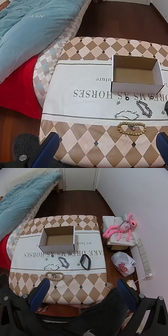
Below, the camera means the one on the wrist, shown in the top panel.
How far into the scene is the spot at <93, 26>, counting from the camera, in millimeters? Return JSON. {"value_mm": 1414}
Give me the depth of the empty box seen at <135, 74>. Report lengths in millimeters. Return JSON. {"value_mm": 435}
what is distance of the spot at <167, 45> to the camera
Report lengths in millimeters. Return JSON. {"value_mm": 1110}
